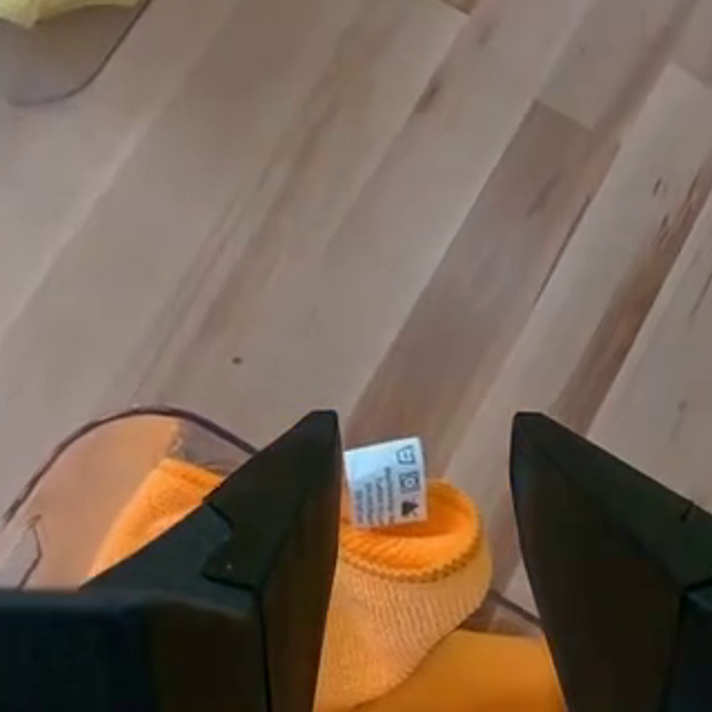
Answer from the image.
Give the two-axis move, ignoring depth, that centers the gripper on the orange towel at [408, 570]. Give it in cm. Round it. Format: JSON Use signs: + is left and down. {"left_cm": 0, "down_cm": 7}
From the fingertips, how far forward (along the gripper axis) is the orange towel at [408, 570] in cm? Round it. Format: JSON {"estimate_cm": 5}
